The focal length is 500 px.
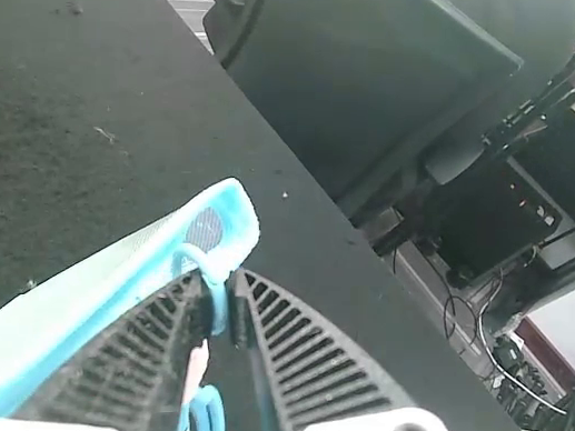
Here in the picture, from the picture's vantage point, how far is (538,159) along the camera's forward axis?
5.815 ft

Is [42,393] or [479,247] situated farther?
[479,247]

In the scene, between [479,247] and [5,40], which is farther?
[479,247]

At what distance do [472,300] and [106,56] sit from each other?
64.65 inches

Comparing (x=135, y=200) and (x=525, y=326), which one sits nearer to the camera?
(x=135, y=200)

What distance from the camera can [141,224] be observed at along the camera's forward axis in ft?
1.34

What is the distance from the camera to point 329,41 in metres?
0.71

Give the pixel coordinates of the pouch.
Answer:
[118, 259]

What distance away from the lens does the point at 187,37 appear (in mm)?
588

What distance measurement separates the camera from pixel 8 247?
0.34m

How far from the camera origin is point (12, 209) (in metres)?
0.36

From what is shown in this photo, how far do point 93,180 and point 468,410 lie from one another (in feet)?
1.24

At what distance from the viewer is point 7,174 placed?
0.38m

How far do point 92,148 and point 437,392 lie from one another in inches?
14.41

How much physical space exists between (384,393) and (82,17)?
0.55 meters

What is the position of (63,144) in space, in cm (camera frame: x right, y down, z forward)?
(-19.0, -6.0, 41.7)

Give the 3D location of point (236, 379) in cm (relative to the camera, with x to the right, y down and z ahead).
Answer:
(-3.7, 11.8, 37.0)

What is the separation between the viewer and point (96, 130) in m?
0.44
